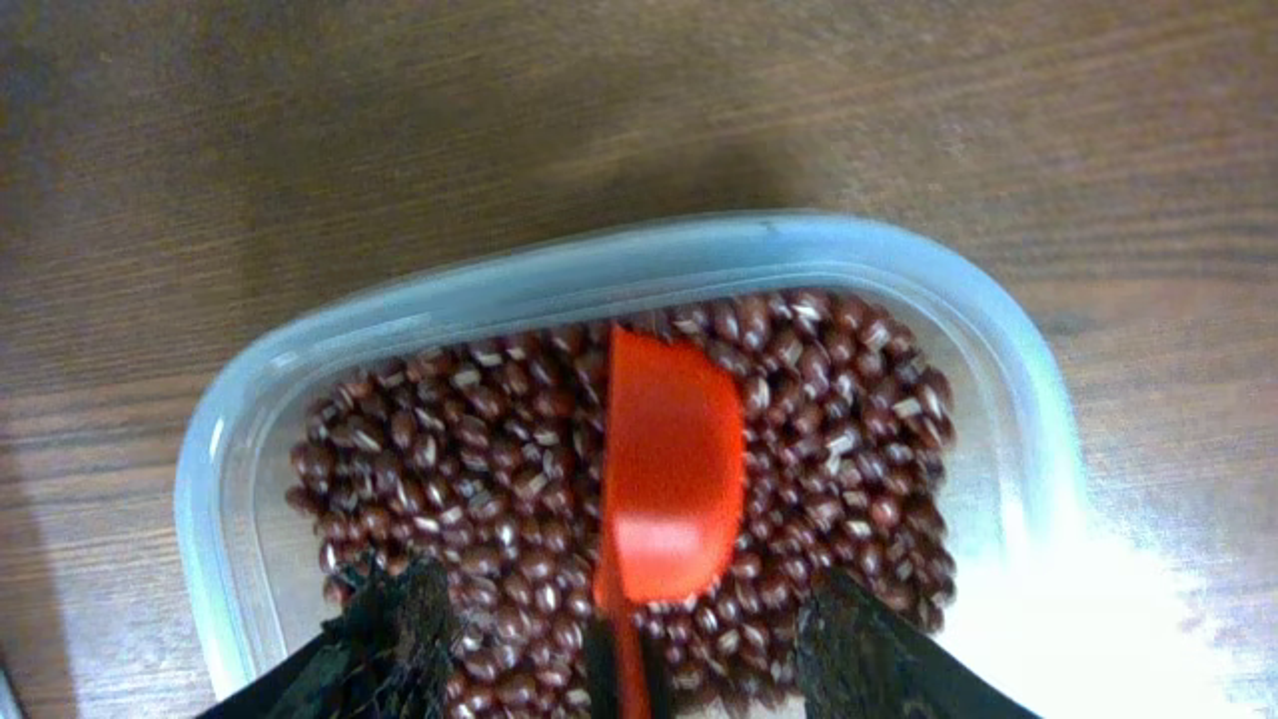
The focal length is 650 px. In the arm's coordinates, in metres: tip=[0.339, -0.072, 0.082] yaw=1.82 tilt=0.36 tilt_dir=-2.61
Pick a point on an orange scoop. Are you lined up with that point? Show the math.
Orange scoop: at (671, 460)
Spot straight below the gripper: (650, 525)
Gap right in the picture ≈ 0.004 m
Gap up in the picture ≈ 0.012 m
Picture right, in the arm's axes = (cos(yaw), sin(yaw)) = (cos(1.82), sin(1.82)) = (-0.247, 0.969)
Picture up, in the arm's axes = (-sin(yaw), cos(yaw)) = (-0.969, -0.247)
Move = gap right × picture right + gap up × picture up = 0.004 × (-0.247, 0.969) + 0.012 × (-0.969, -0.247) = (-0.013, 0.001) m
Goal = tip + move = (0.339, -0.072) + (-0.013, 0.001) = (0.326, -0.071) m
Length of the move = √((-0.013)² + 0.001²) = 0.013 m
Lined up (within 0.02 m)? 0.013 < 0.02, so yes
